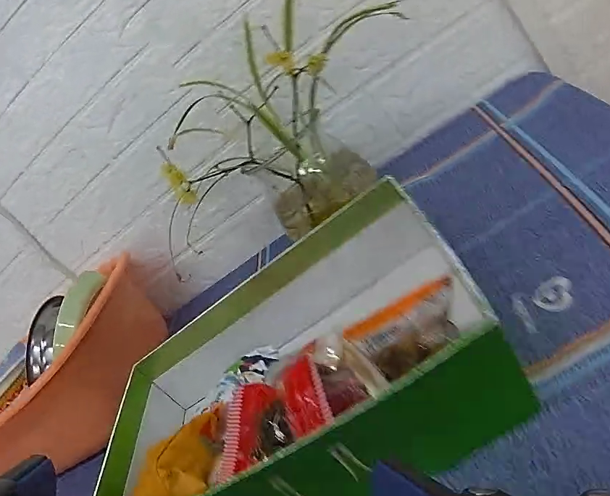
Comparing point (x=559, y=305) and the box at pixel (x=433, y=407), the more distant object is point (x=559, y=305).
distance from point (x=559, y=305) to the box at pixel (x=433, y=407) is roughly 118 mm
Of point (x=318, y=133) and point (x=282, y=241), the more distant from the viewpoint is point (x=282, y=241).
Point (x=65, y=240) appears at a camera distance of 687 mm.
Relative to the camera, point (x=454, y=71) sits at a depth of 576 mm.
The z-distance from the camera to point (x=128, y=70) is 580 mm.
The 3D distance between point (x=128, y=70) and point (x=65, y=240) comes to 256 mm.
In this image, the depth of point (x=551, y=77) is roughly 512 mm.
